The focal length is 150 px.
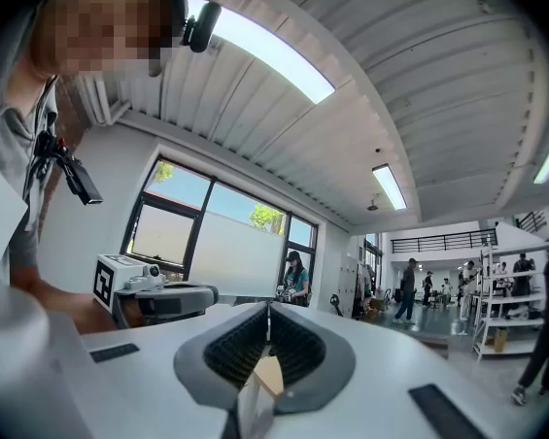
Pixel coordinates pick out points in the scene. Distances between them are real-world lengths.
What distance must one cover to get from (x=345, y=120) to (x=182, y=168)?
229.3 cm

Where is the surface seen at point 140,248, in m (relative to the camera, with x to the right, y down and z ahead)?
(-1.803, 0.357, 1.524)

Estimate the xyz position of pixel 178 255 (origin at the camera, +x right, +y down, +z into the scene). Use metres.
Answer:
(-1.363, 0.501, 1.807)

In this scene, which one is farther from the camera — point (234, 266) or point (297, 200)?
point (297, 200)

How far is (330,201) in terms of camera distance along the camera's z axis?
304.5 centimetres

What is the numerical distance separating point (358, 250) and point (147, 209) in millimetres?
5282

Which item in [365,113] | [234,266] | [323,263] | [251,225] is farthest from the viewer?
[323,263]

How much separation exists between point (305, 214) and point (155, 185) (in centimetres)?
275.9

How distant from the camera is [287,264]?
2.85m

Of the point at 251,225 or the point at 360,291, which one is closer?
the point at 251,225

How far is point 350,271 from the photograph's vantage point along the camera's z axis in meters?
2.99

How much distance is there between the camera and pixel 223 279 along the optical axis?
6.945ft

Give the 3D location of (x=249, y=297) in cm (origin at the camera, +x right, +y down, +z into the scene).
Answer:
(-43.6, 135.7, 231.8)

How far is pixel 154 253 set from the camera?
1.62 metres

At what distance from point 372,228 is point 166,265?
4.49 metres

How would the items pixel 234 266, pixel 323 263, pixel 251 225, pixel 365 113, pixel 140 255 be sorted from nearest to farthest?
pixel 365 113, pixel 140 255, pixel 234 266, pixel 251 225, pixel 323 263

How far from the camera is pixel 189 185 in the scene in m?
2.05

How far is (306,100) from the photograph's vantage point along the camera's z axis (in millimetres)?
1246

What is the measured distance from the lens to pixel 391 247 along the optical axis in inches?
191.41

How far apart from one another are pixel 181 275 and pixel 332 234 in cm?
330.3

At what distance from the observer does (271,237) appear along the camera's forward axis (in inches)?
110.86

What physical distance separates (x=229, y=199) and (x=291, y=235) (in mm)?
1512

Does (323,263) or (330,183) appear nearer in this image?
(330,183)
